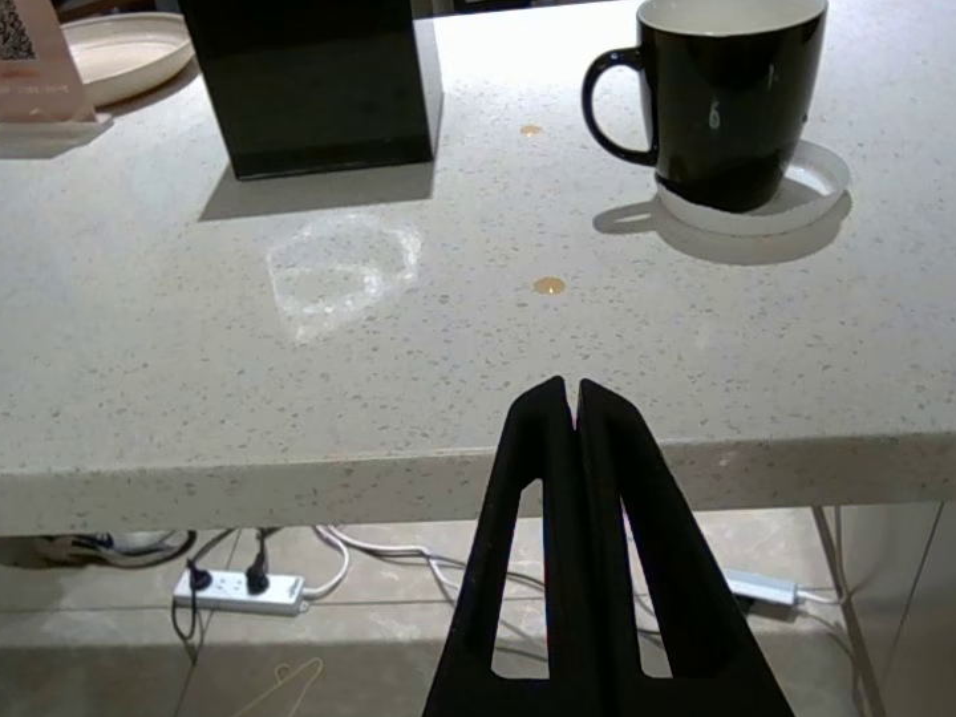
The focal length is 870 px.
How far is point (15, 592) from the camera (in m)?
1.477
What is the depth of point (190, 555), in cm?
148.2
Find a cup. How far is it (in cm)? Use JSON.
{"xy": [729, 86], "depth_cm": 40.8}
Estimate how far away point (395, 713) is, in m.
1.248
